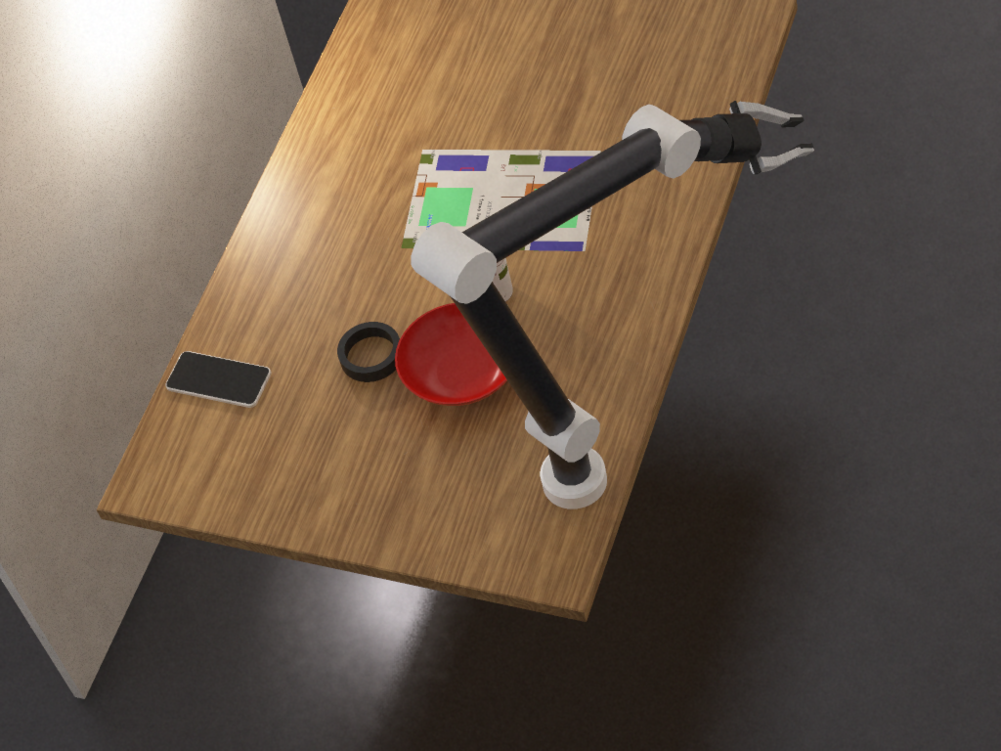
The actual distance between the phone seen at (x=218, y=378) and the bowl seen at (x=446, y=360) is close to thirty-six centimetres.
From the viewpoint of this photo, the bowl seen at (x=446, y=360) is three hundred forty-four centimetres away.
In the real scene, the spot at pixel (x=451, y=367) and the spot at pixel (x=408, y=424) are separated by twelve centimetres, point to point.
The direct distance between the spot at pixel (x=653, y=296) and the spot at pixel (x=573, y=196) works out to sixty-two centimetres.
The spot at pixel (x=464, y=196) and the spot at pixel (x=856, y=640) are one hundred one centimetres apart.
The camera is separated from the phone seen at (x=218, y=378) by three hundred forty-eight centimetres.
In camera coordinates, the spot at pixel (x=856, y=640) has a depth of three hundred eighty-three centimetres.
